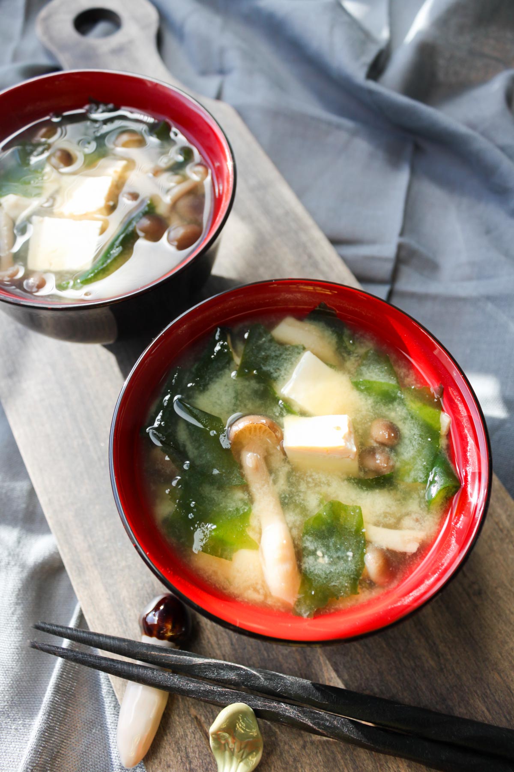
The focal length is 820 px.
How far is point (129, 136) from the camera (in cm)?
30.8
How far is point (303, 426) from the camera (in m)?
0.248
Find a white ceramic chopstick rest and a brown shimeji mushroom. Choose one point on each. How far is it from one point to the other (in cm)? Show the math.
White ceramic chopstick rest: at (149, 698), depth ≈ 24.7 cm
Brown shimeji mushroom: at (267, 502), depth ≈ 24.6 cm
Difference in the image plane ≈ 6.9 cm
Depth difference = 24.7 − 24.6 = 0.1 cm
Total distance = √(difference in the image plane² + depth difference²) = √(6.9² + 0.1²) = 6.9 cm
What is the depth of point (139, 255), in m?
0.284
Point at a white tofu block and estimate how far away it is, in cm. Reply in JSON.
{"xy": [321, 388], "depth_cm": 25.9}
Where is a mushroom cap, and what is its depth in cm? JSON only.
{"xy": [254, 434], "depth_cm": 24.9}
